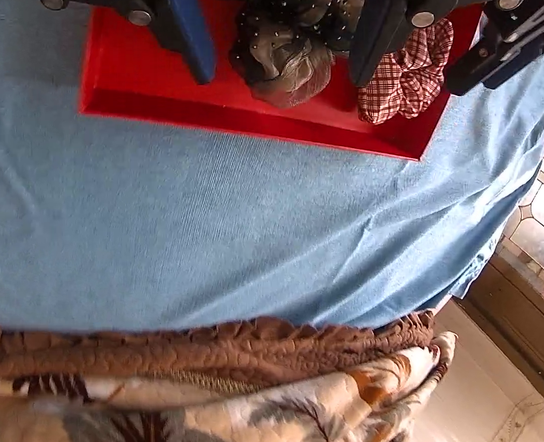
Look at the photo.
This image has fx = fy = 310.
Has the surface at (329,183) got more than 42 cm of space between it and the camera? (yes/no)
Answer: no
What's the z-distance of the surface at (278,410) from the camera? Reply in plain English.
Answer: Along the camera's viewing axis, the surface at (278,410) is 27.0 cm out.
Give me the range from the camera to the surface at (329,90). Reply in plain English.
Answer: The surface at (329,90) is at a depth of 18.9 cm.
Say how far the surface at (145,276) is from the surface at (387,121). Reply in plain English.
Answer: The segment joining the surface at (145,276) and the surface at (387,121) has a length of 23.4 cm.
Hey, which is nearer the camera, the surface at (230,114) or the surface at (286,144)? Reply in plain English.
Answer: Between the surface at (286,144) and the surface at (230,114), the nearer to the camera turns out to be the surface at (230,114).
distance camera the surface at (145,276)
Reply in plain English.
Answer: By my estimate, the surface at (145,276) is 24.1 cm from the camera.
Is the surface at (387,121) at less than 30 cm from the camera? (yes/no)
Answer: yes
